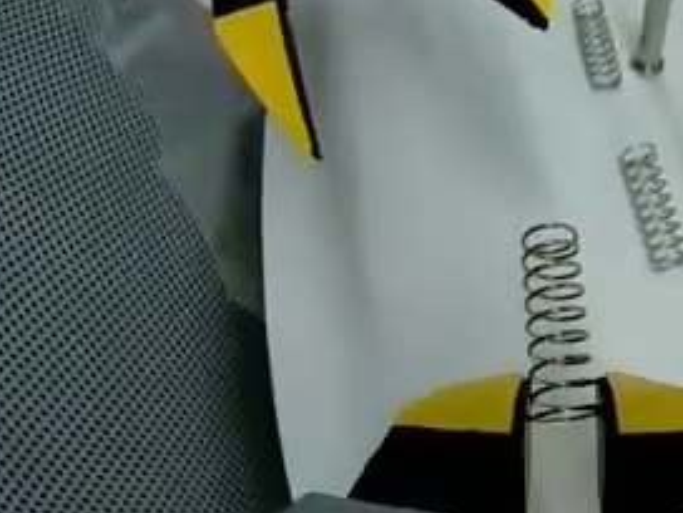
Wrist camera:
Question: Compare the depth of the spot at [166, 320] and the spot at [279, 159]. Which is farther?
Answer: spot at [279, 159]

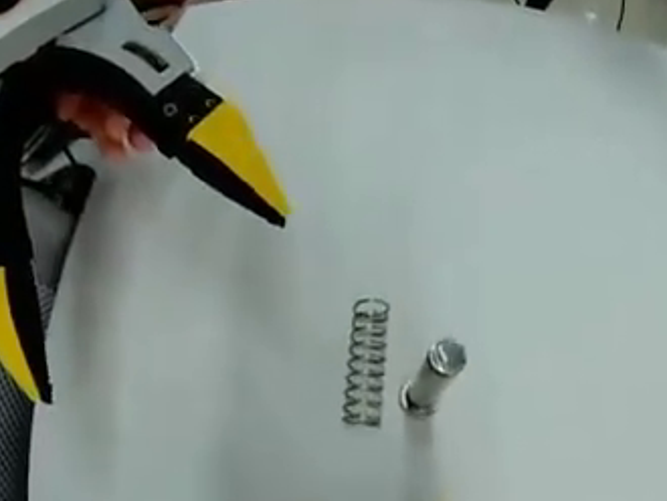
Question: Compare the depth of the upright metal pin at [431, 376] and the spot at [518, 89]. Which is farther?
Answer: spot at [518, 89]

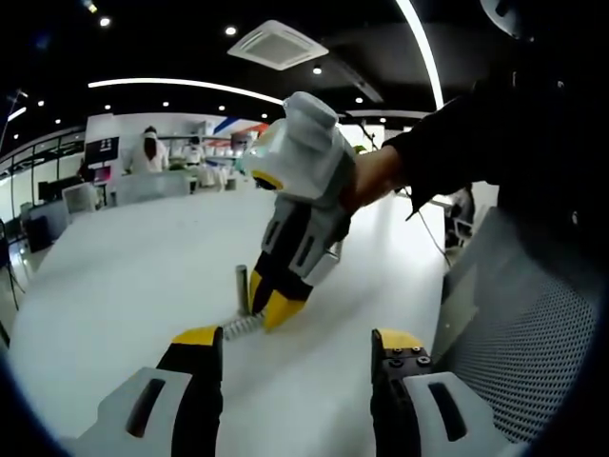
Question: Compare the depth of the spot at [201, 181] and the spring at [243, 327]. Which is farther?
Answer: spot at [201, 181]

